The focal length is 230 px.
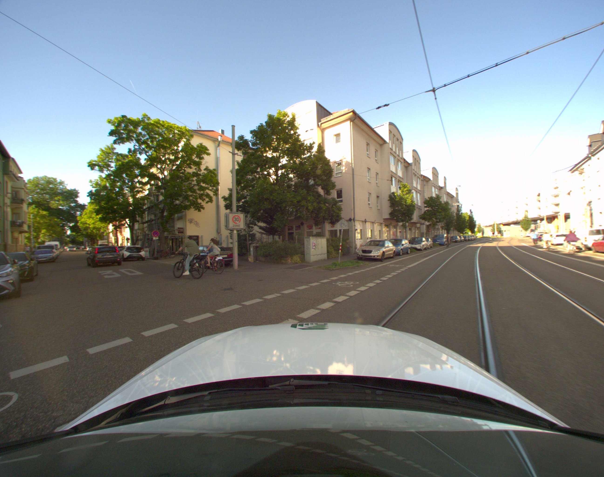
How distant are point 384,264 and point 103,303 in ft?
39.7

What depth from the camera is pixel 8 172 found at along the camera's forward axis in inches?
1174

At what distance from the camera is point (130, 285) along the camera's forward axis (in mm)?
8704

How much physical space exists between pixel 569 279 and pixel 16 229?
56.5m

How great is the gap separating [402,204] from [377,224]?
139 inches

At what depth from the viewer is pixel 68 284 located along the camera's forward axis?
381 inches

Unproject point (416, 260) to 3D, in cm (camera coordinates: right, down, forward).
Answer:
(757, 140, 1475)

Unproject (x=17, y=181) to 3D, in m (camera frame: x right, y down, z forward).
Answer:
(-41.54, -8.23, 33.88)

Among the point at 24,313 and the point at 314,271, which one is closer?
the point at 24,313

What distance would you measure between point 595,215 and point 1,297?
48.7 metres

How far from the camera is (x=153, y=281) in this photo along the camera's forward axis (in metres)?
9.38

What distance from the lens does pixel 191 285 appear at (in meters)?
8.30

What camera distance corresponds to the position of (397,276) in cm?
860

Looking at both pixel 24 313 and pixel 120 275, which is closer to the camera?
pixel 24 313

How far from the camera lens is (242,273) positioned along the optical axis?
11545 mm

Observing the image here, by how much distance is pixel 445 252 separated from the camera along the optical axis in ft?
64.0

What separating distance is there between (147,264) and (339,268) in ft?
52.4

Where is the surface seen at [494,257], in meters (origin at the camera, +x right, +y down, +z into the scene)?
(12.15, 1.20, 14.01)

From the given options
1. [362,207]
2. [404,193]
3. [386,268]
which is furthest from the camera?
[404,193]

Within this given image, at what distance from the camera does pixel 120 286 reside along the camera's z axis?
8.47 meters

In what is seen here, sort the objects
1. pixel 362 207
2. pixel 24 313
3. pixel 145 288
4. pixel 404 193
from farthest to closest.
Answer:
pixel 404 193, pixel 362 207, pixel 145 288, pixel 24 313

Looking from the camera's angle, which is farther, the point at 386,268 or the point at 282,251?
the point at 282,251

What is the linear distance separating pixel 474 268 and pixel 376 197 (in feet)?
56.0
